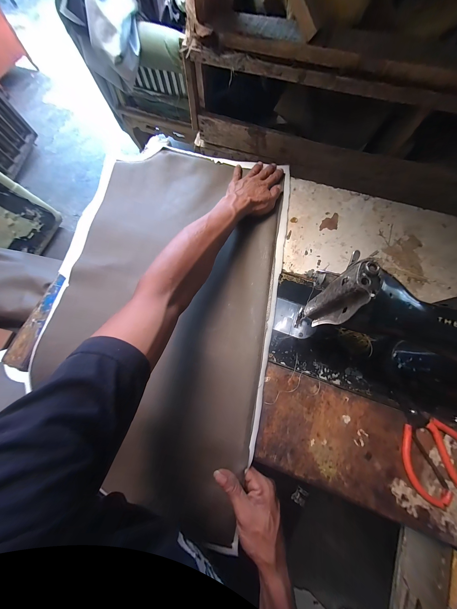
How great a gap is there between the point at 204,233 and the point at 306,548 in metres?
1.36

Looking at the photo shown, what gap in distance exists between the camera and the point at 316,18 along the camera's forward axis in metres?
0.32

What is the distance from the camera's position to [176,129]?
1.25 meters

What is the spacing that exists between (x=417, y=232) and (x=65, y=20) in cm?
162.3

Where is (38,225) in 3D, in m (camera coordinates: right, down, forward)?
(-1.093, -0.454, 1.126)

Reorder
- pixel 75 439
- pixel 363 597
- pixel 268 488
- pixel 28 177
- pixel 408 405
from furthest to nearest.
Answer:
pixel 28 177
pixel 363 597
pixel 408 405
pixel 268 488
pixel 75 439

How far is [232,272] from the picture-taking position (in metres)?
0.39

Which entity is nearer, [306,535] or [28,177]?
[306,535]

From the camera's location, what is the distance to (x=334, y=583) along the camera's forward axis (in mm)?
824

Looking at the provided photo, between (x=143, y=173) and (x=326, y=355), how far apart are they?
21.26 inches

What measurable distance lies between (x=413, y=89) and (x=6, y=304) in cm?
129.5

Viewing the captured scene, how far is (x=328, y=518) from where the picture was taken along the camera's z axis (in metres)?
0.90

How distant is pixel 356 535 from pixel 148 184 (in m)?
1.56

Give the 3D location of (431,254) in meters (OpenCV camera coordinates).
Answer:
(0.413, -0.102, 0.398)

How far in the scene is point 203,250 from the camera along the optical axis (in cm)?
29.7

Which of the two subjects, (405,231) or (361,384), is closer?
(361,384)

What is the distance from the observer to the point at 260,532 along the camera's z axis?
25.8cm

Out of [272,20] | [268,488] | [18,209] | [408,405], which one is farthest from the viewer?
[18,209]

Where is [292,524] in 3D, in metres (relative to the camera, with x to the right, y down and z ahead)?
(0.292, 1.011, 0.898)

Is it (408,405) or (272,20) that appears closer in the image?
(408,405)

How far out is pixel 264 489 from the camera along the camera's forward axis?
0.29m

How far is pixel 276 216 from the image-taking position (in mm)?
427

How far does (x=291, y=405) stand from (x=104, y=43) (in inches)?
58.24
